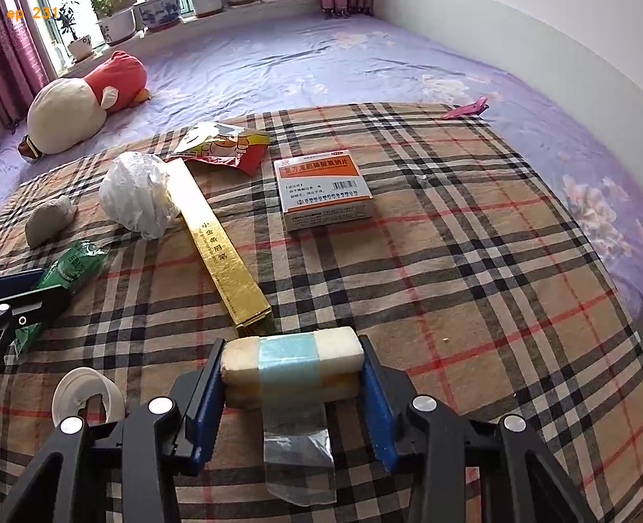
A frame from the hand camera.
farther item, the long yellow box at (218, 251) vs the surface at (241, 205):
The surface at (241, 205)
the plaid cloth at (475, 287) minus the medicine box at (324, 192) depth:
-24 millimeters
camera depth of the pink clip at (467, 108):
289 millimeters
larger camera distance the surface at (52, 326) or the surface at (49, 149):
The surface at (49, 149)
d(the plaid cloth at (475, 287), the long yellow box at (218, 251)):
131 millimeters
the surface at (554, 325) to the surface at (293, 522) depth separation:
44 millimeters
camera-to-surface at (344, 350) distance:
101 millimeters
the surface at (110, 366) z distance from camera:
124 millimeters
